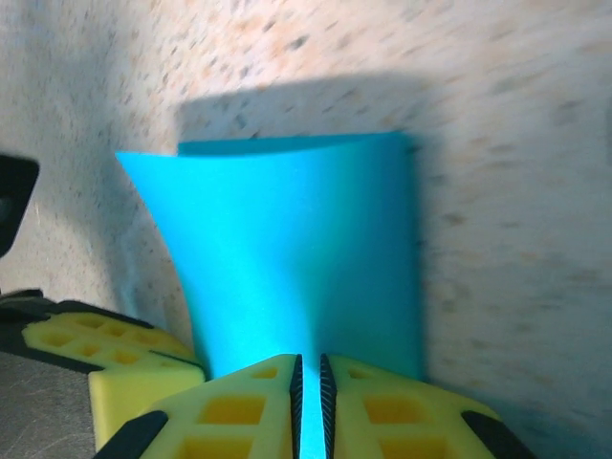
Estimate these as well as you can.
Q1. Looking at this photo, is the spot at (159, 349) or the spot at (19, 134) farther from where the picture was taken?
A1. spot at (19, 134)

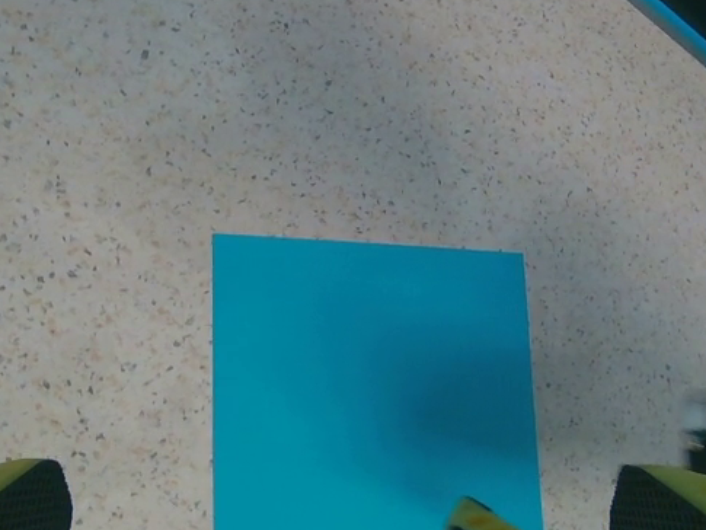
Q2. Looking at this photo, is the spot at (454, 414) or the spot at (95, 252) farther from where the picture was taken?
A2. spot at (454, 414)

